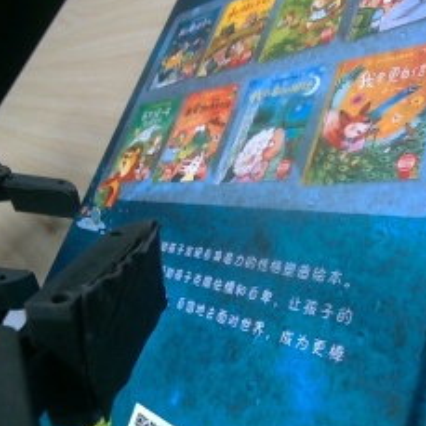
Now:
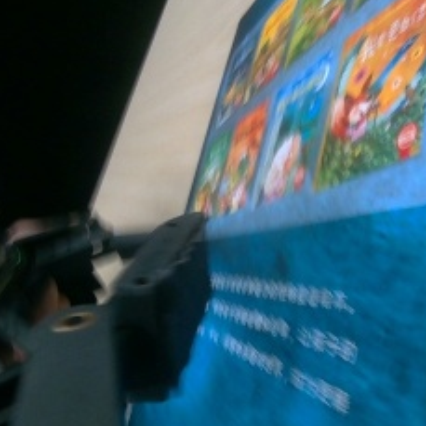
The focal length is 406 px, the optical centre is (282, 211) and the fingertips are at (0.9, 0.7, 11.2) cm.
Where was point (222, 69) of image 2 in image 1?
[160, 26]
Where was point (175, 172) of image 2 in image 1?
[92, 117]
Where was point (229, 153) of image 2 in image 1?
[177, 121]
